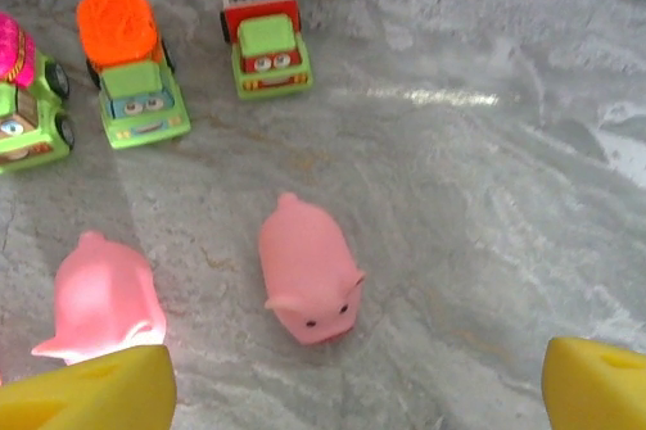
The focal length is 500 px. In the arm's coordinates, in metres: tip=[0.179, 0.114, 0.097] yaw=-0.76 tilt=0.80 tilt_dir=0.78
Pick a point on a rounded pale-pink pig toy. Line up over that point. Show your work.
Rounded pale-pink pig toy: at (311, 281)
Going straight down, the gripper lands at: (351, 365)
Error right in the picture ≈ -0.013 m
Error up in the picture ≈ 0.025 m
Picture right, in the arm's axes = (cos(yaw), sin(yaw)) = (cos(-0.76), sin(-0.76)) = (0.725, -0.689)
Picture up, in the arm's axes = (-sin(yaw), cos(yaw)) = (0.689, 0.725)
Move = error right · picture right + error up · picture up = -0.013 · (0.725, -0.689) + 0.025 · (0.689, 0.725) = (0.008, 0.027) m
Target = tip + move = (0.179, 0.114) + (0.008, 0.027) = (0.187, 0.141) m
Length of the move = √(0.008² + 0.027²) = 0.028 m
Lined up before moving (within 0.02 m)? 0.028 ≥ 0.02, so no
